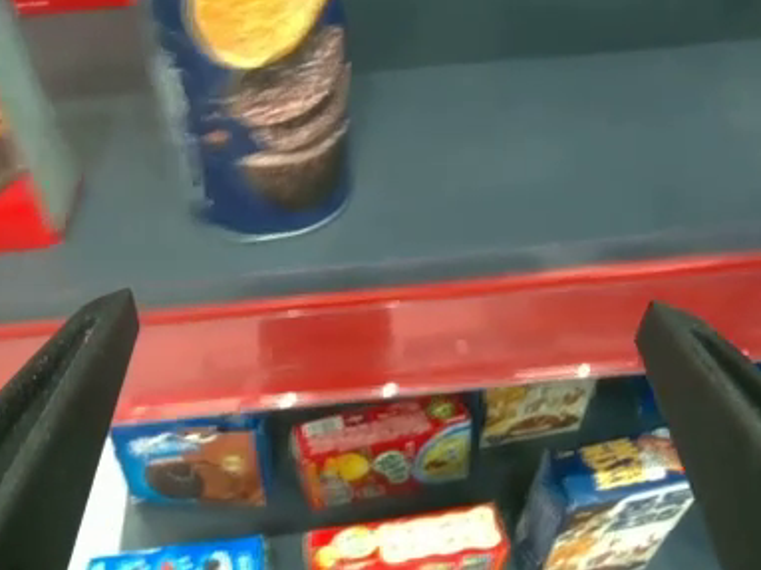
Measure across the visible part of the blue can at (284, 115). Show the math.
Real size ~ 5.2 cm
Edge pixels: (183, 115), (348, 115)
Size in the image = 348 - 183 = 165 px
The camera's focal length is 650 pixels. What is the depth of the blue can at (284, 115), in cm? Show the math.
Depth = focal length * real size / size in the image = 650 * 5.2 / 165 = 20.5 cm
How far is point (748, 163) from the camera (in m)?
0.245
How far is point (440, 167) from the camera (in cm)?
24.9
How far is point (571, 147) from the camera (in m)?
0.255
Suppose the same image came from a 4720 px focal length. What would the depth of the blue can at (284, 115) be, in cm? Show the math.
Depth = focal length * real size / size in the image = 4720 * 5.2 / 165 = 148.8 cm
